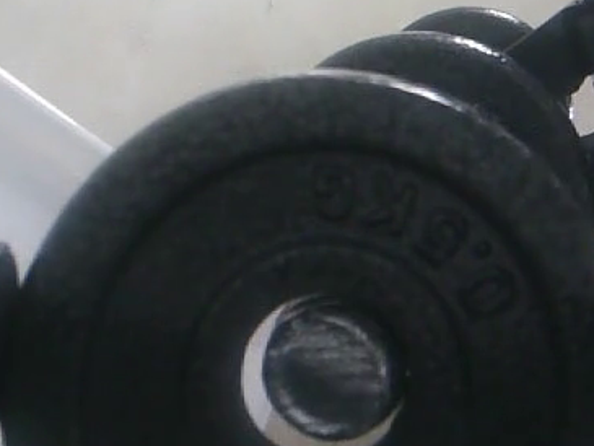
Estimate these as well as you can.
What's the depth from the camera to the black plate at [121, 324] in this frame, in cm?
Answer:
~10.5 cm.
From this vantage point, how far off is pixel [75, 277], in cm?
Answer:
~10.5 cm.
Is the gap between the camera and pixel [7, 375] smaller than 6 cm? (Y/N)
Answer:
N.
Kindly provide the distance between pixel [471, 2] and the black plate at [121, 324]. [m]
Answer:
~0.428 m.
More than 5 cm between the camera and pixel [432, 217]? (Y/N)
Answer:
Y.
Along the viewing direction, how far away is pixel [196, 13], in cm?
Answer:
~35.1 cm.
